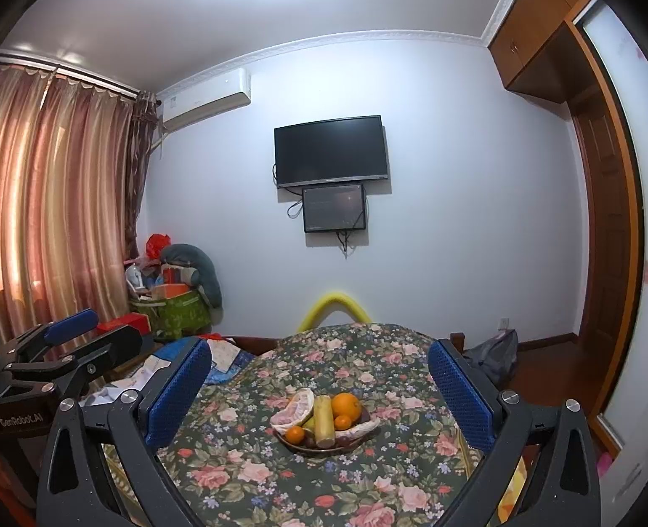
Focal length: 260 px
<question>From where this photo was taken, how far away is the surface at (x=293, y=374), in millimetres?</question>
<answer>673</answer>
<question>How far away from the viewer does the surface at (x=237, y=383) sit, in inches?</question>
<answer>28.5</answer>
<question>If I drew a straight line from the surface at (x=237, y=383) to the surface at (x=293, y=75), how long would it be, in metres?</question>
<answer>2.014</answer>
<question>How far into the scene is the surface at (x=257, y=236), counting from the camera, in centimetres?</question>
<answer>179.4</answer>
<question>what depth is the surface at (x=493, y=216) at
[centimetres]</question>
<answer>148.2</answer>
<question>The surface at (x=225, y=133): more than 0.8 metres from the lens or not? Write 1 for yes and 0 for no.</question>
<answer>1</answer>
